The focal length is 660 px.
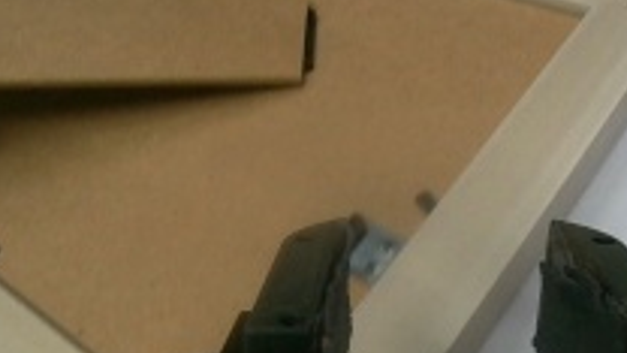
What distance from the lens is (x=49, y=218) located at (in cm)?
18.9

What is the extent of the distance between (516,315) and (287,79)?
0.10 meters

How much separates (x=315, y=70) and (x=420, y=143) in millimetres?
46

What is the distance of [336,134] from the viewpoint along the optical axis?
7.20 inches

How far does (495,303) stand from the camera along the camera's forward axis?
0.14 meters

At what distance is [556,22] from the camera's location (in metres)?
0.19

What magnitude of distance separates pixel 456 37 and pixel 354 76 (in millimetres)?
33

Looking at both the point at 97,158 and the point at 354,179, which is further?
the point at 97,158

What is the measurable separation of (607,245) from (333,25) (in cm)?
14.3

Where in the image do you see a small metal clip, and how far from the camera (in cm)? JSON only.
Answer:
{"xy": [384, 248], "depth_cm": 15.4}

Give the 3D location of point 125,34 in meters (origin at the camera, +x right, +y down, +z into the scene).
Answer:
(-0.054, -0.040, 0.202)

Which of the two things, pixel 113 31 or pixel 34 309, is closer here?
pixel 34 309

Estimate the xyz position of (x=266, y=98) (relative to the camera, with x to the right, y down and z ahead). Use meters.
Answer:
(-0.013, -0.023, 0.199)

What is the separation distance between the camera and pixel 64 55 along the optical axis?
196 mm

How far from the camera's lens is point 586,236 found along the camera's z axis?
3.60 inches

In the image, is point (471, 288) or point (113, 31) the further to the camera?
point (113, 31)

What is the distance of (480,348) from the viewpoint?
0.15 metres

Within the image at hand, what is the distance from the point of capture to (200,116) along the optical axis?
7.91 inches
